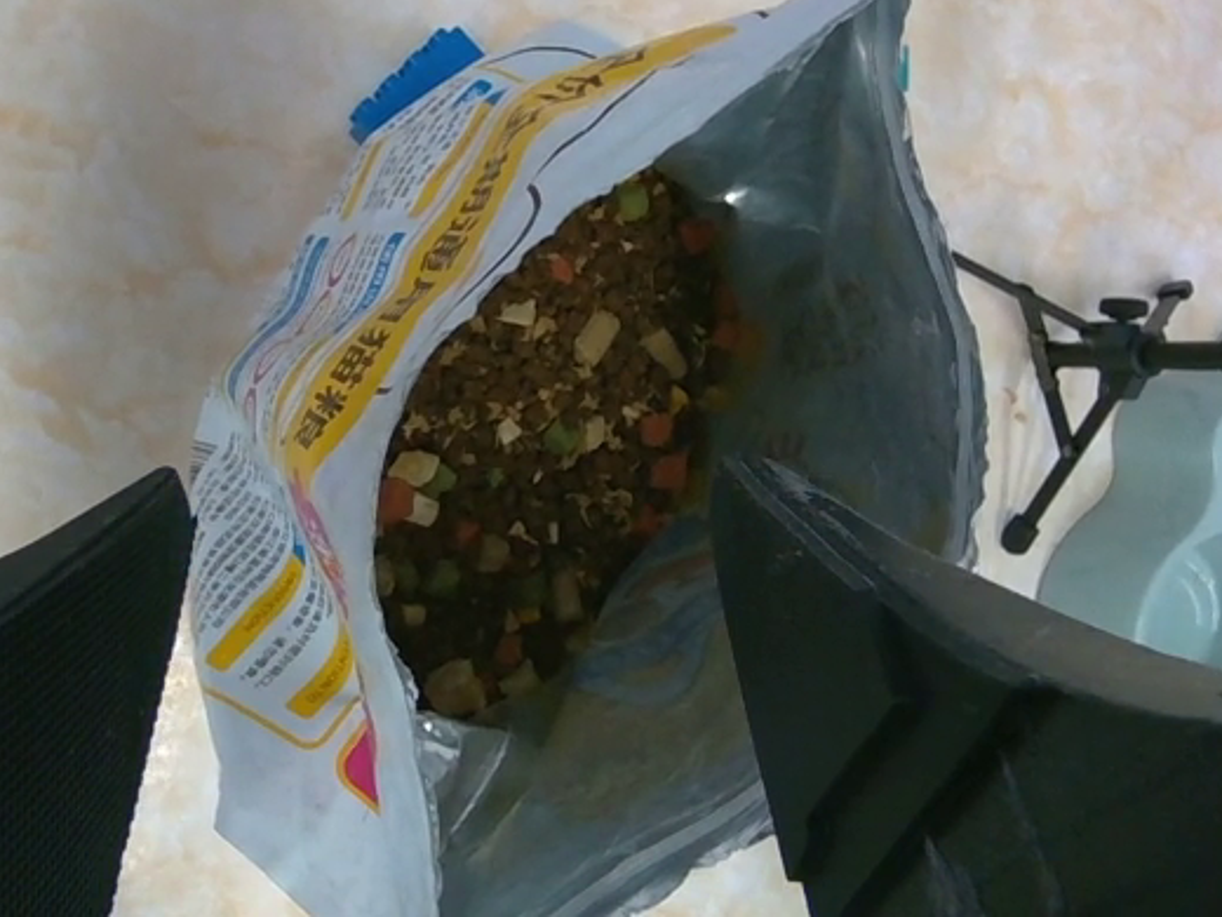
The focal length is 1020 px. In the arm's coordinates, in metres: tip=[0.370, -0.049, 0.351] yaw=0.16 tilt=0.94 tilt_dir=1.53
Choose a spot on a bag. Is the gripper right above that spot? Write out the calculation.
Bag: at (553, 810)
Going straight down, the gripper lands at: (272, 422)
Offset right in the picture ~ 0.043 m
Offset up in the picture ~ -0.082 m
Picture right, in the arm's axes = (cos(yaw), sin(yaw)) = (cos(0.16), sin(0.16)) = (0.987, 0.159)
Picture up, in the arm's axes = (-sin(yaw), cos(yaw)) = (-0.159, 0.987)
Move = offset right * picture right + offset up * picture up = 0.043 * (0.987, 0.159) + (-0.082) * (-0.159, 0.987) = (0.055, -0.074) m
New position = tip + move = (0.370, -0.049) + (0.055, -0.074) = (0.425, -0.123) m
Distance to move = sqrt(0.055**2 + (-0.074)**2) = 0.092 m
Lined up (within 0.02 m)? 0.092 >= 0.02, so no
